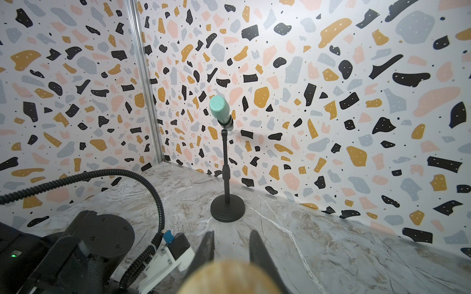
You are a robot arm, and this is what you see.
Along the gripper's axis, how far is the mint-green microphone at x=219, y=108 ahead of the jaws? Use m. 0.294 m forward.
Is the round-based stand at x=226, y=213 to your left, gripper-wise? yes
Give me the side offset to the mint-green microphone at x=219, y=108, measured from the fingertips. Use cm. 2.9 cm left, more or less.
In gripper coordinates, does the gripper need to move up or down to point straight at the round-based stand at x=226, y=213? Shift down.
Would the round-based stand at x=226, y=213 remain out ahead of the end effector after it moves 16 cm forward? yes
